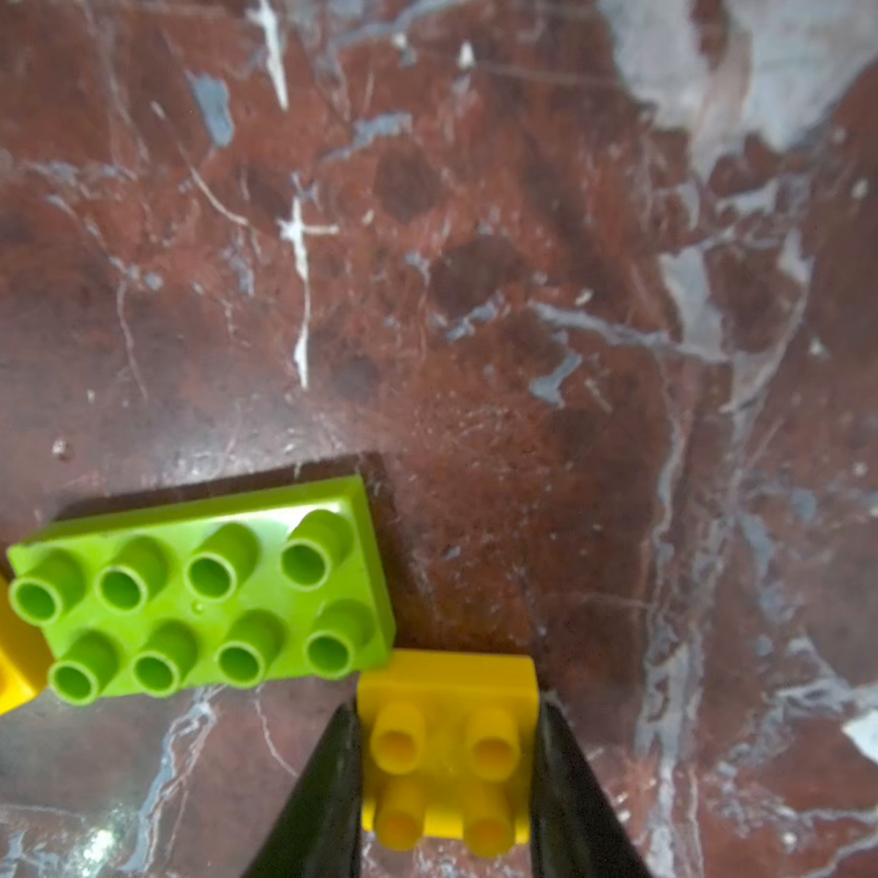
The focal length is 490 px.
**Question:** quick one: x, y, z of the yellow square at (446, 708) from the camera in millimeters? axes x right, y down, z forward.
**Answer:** [0, 44, 86]

